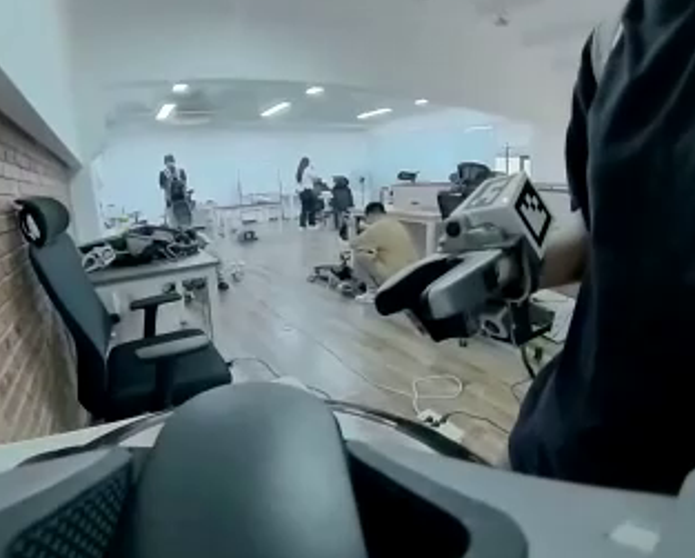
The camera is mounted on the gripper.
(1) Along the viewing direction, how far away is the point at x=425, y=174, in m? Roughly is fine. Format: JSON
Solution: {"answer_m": 5.2}
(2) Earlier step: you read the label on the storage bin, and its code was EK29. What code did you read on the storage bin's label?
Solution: The code on the storage bin's label was EK29.
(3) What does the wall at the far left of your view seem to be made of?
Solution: Brick
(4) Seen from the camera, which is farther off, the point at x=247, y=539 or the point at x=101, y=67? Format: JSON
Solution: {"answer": "point at x=101, y=67"}
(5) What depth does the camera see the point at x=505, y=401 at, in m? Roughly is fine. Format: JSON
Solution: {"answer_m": 1.9}
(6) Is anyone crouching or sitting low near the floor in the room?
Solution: Yes, one person is
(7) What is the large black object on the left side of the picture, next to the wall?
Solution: An office chair
